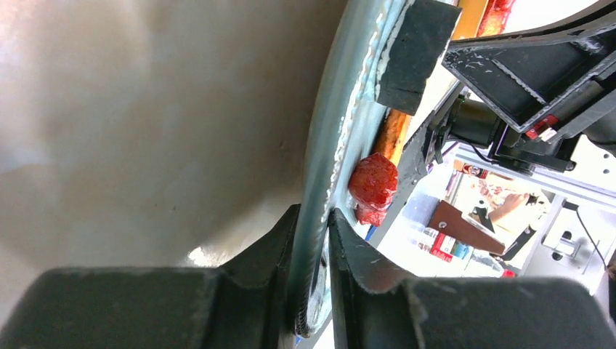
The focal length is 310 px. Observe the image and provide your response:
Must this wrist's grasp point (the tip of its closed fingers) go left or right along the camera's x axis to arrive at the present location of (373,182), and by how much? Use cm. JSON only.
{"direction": "right", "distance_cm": 2.9}

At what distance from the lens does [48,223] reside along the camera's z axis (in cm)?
6.9

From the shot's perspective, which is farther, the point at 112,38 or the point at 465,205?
the point at 465,205

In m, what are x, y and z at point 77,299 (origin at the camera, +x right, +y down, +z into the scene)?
(-0.024, 0.013, 0.032)

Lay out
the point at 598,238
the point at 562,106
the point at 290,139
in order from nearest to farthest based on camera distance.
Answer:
the point at 290,139, the point at 562,106, the point at 598,238

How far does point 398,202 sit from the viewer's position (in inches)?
15.41

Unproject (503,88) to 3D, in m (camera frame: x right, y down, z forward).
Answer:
(0.140, -0.063, 0.228)

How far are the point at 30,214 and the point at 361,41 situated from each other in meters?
0.087

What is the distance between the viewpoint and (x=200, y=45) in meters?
0.085

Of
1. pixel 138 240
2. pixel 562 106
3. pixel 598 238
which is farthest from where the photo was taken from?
pixel 598 238

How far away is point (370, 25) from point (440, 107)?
363mm

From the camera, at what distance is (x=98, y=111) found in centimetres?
6.9

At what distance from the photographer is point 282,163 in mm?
142

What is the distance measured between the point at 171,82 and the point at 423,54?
0.094 m

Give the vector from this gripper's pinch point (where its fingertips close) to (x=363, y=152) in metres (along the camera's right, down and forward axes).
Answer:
(0.027, -0.031, 0.020)

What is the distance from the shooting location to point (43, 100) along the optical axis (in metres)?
0.060

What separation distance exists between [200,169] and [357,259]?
0.186 feet

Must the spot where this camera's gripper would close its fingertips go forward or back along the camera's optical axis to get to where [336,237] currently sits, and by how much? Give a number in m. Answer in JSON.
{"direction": "back", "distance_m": 0.042}

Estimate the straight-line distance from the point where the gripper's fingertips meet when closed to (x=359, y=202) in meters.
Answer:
0.027

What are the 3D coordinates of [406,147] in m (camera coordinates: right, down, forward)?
(0.099, -0.028, 0.335)

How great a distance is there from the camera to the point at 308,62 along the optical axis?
0.130 meters

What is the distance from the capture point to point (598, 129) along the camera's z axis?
0.719ft

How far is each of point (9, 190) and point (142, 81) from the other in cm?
3.5

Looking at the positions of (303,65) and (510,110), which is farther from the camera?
(510,110)

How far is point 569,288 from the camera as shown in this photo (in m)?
0.032

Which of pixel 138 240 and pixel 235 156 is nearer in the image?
pixel 138 240

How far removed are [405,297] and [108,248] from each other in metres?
0.080
